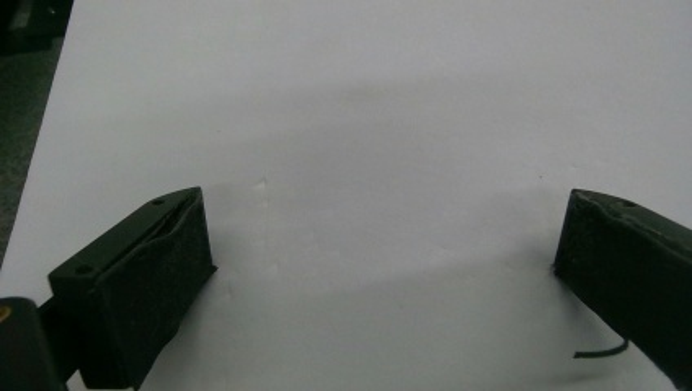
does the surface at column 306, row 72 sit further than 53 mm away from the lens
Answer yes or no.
Yes.
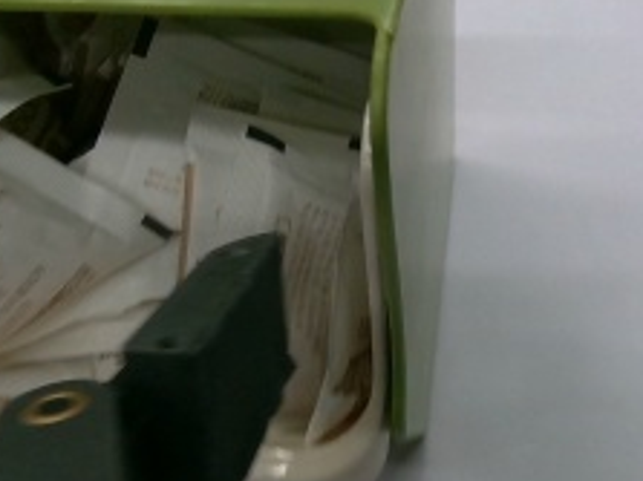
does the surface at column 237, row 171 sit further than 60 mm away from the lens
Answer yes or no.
Yes.
